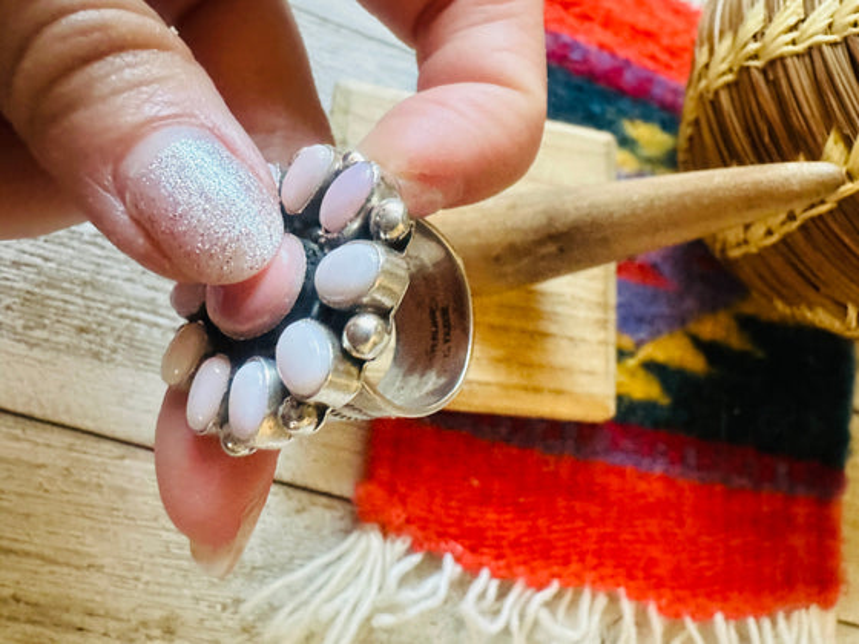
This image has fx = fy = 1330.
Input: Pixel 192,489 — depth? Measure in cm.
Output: 17.4 cm.
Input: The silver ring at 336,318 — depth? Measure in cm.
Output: 15.1 cm.
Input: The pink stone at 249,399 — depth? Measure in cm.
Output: 15.2 cm.
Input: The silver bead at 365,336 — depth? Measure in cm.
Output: 14.6 cm.
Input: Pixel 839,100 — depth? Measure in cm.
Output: 18.9 cm.
